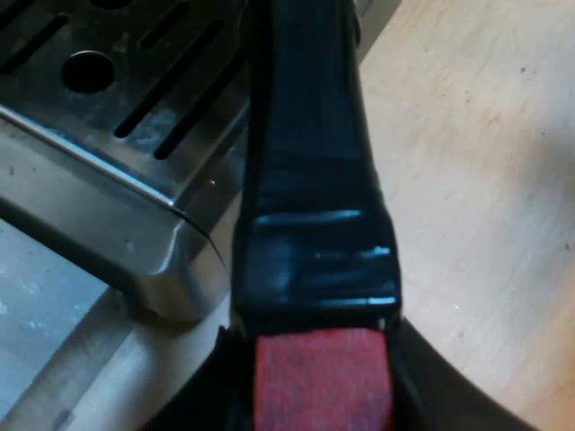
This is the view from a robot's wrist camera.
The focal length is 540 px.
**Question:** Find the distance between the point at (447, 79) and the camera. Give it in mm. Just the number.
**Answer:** 295

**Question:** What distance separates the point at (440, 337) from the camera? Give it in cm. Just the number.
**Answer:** 22.9

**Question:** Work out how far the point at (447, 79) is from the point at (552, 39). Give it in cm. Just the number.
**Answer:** 7.7

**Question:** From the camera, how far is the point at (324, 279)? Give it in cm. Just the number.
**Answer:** 8.3

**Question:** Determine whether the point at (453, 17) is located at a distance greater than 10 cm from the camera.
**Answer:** yes

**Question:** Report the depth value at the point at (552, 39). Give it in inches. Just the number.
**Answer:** 12.5

